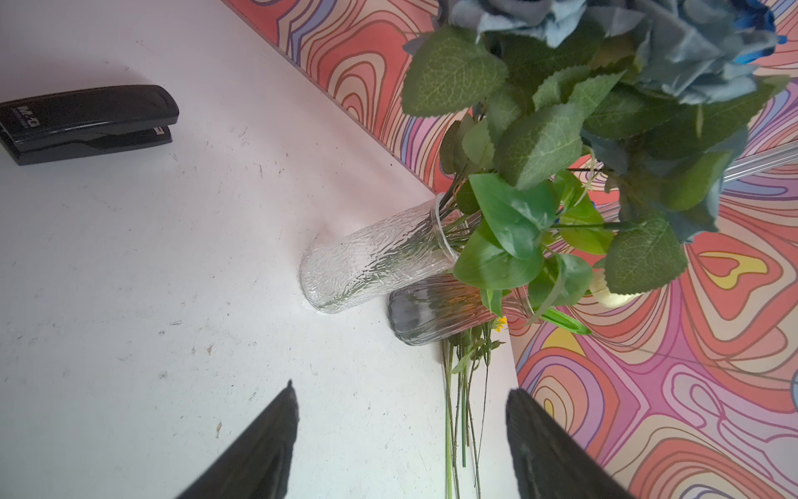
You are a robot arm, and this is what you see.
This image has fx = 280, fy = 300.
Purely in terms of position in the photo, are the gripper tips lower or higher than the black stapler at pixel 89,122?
Lower.
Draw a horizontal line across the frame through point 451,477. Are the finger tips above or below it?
Above.
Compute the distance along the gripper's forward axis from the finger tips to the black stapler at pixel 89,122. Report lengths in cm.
15.6 cm.
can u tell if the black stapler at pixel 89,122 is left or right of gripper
Left.
